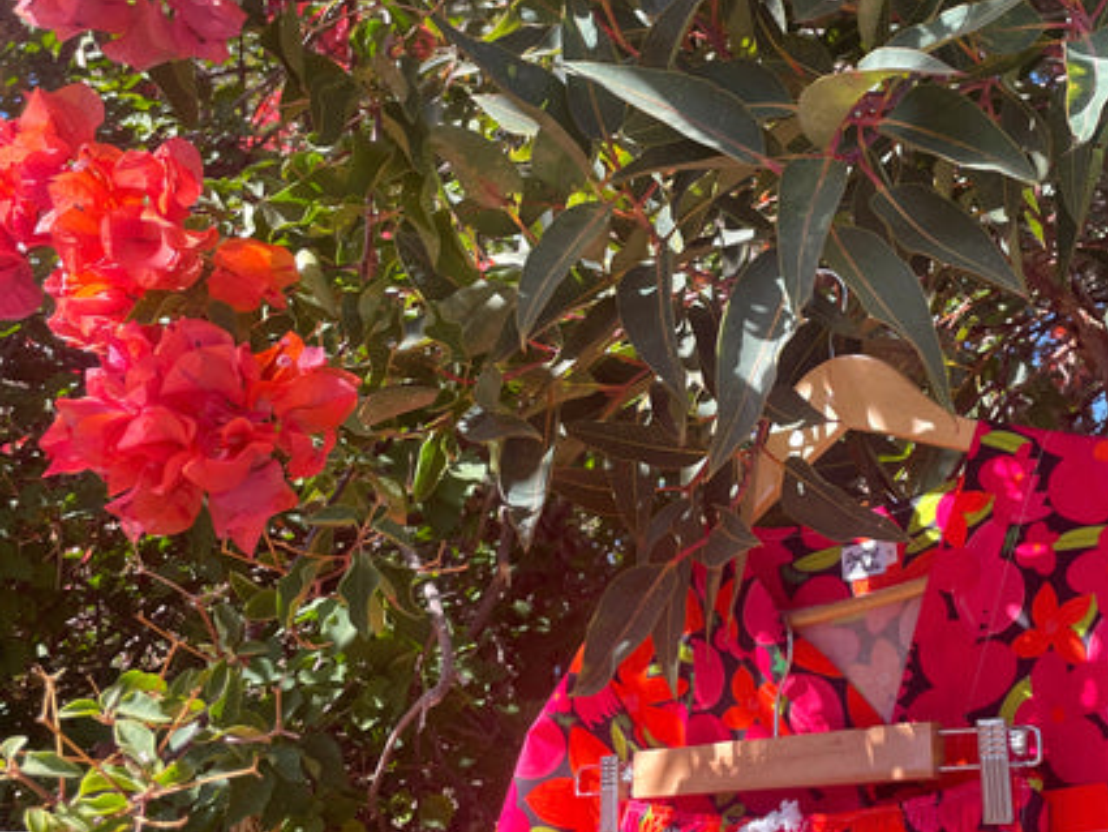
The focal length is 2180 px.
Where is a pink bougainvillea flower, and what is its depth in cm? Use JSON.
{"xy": [199, 426], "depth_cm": 129.3}
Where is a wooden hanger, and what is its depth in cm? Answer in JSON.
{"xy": [822, 762], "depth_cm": 145.2}
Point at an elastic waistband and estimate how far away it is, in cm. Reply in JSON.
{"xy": [830, 830], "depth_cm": 146.1}
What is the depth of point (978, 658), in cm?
143.9
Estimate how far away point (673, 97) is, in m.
1.166
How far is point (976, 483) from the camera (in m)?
1.483
